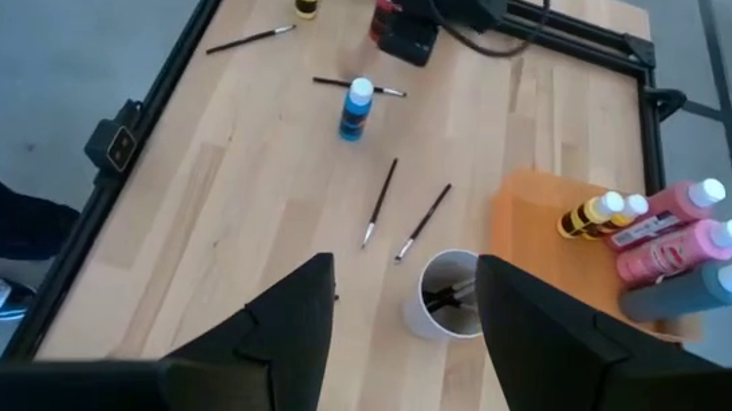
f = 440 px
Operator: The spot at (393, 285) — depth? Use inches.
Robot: Approximately 21.2 inches.
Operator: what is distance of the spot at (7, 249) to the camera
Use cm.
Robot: Around 99.1 centimetres.
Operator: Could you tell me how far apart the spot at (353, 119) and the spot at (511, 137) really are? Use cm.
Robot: Straight line: 26.1 centimetres.
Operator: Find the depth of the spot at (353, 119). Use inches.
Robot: Looks like 22.1 inches.
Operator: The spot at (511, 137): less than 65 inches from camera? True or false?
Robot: true
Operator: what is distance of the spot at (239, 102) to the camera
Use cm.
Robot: It's about 59.7 centimetres away.
